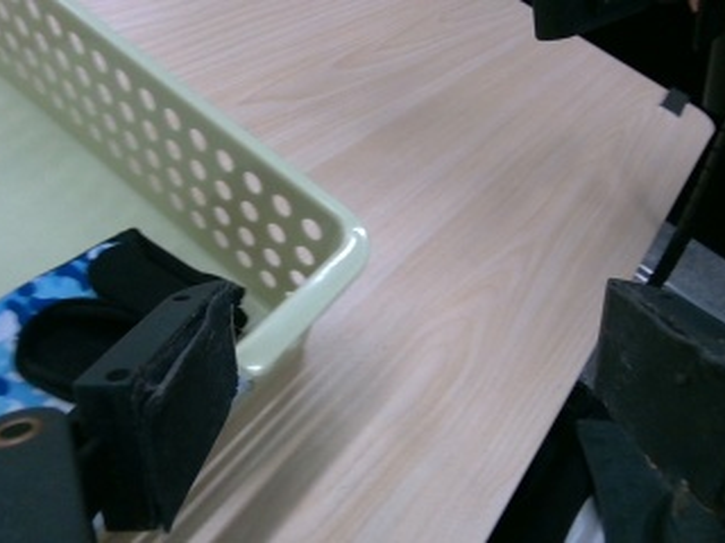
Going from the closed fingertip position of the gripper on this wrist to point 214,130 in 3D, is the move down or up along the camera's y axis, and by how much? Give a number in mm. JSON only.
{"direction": "up", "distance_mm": 61}

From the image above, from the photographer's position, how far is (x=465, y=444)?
220 millimetres

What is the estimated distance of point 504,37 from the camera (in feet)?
1.51

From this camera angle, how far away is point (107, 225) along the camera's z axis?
0.802ft

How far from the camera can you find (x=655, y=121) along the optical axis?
43.8cm

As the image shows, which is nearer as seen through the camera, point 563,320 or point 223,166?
point 223,166

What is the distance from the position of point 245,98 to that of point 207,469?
233 millimetres

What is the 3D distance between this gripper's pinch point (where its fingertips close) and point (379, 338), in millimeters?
132

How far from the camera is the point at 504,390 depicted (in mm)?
241

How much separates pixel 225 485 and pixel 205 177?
0.12 meters

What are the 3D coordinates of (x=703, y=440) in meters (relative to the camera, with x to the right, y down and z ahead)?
(0.047, 0.023, 0.066)

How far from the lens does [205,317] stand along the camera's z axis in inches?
3.37

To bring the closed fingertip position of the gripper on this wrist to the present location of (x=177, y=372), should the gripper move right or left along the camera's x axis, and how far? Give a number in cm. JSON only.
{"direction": "left", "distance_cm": 4.0}

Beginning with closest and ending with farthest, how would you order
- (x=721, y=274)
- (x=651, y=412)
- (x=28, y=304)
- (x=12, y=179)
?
(x=651, y=412) → (x=28, y=304) → (x=12, y=179) → (x=721, y=274)

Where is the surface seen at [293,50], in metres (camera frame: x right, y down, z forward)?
(-0.051, -0.165, 0.368)

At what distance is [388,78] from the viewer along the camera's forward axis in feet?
1.23

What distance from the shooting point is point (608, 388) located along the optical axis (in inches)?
3.50

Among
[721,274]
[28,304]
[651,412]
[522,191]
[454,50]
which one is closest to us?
[651,412]

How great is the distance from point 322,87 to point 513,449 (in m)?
0.27

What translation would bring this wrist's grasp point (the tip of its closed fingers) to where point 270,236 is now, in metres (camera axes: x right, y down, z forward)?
(-0.050, -0.022, 0.087)

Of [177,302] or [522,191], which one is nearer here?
[177,302]

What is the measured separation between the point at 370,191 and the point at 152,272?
0.468 feet

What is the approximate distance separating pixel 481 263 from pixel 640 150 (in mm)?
220

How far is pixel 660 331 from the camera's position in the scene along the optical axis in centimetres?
7.5

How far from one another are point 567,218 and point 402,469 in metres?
0.21

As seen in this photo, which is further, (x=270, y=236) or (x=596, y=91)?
(x=596, y=91)

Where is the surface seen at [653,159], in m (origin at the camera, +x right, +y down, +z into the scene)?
(0.241, -0.093, 0.397)
